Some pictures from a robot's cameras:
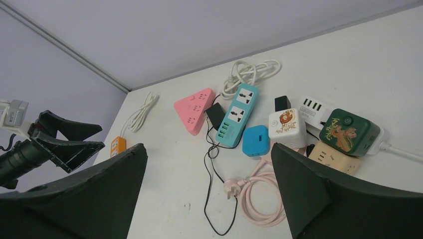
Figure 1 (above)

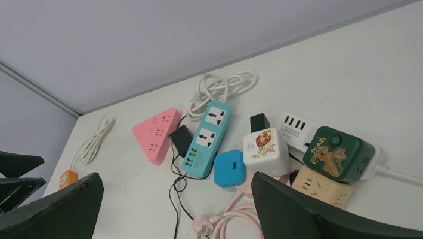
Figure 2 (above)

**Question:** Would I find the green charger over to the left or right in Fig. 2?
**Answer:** right

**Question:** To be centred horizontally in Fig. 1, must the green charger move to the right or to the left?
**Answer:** left

